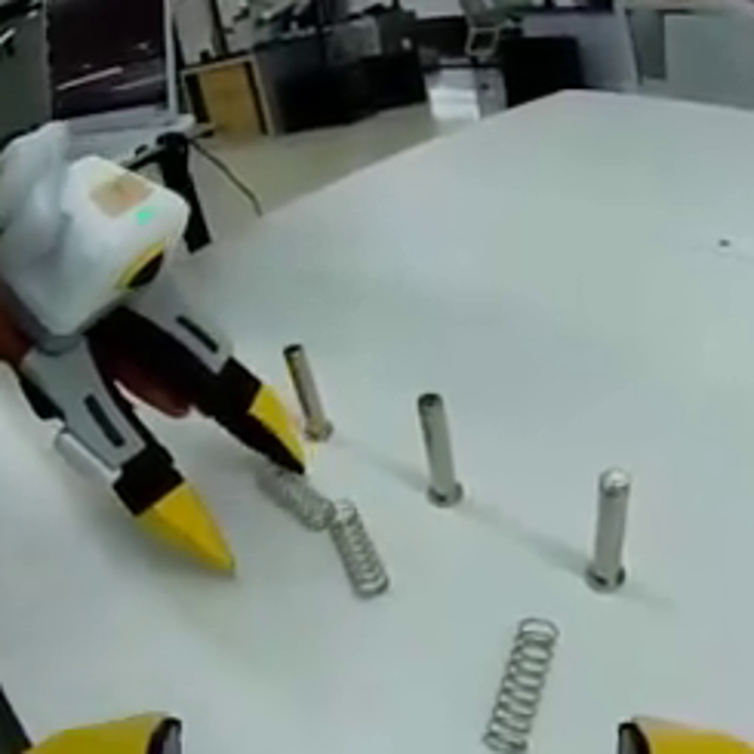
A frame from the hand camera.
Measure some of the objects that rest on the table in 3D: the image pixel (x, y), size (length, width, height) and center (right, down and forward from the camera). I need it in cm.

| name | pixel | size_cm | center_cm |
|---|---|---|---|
| metal bolt | [604, 570] | [1.4, 0.9, 5.8] | [8.9, 6.3, 23.6] |
| metal bolt | [444, 487] | [1.3, 0.7, 5.7] | [2.9, 3.7, 29.5] |

